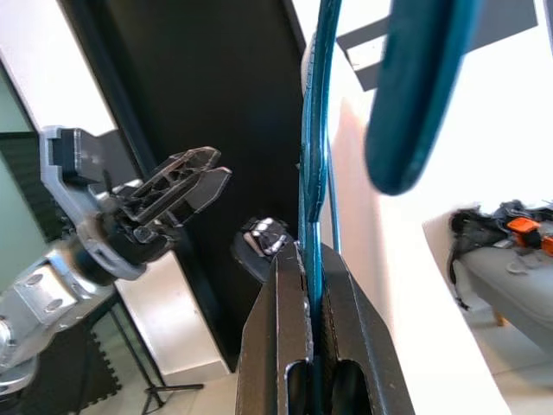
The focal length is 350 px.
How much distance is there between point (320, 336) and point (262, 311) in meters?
0.013

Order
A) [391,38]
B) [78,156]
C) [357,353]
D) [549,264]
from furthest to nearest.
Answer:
1. [549,264]
2. [78,156]
3. [391,38]
4. [357,353]

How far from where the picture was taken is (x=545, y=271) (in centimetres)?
90.9

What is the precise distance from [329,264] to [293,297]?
0.015 meters

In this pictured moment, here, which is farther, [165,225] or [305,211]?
[165,225]

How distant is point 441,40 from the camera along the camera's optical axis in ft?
0.266

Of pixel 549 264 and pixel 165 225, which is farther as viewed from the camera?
pixel 549 264

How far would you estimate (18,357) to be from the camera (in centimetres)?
27.4

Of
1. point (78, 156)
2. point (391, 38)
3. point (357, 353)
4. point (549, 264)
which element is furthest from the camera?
point (549, 264)

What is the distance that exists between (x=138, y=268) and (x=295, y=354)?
0.783ft

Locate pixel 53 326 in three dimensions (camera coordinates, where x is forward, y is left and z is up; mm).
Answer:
(268, 172, -97)

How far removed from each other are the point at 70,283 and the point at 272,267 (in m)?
0.237

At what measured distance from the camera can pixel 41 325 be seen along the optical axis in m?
0.259

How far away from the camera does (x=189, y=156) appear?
0.261m

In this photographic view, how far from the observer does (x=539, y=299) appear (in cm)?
86.4

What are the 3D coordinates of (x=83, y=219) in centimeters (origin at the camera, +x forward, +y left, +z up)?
(25.8, 14.3, -1.4)

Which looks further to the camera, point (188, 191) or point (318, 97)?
point (188, 191)

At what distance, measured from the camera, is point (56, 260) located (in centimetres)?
25.6

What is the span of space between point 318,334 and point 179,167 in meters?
0.210

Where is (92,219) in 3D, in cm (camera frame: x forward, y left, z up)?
(25.9, 13.7, -1.4)

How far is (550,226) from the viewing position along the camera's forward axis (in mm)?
1009

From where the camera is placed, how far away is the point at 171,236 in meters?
0.270

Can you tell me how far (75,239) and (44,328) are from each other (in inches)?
2.81
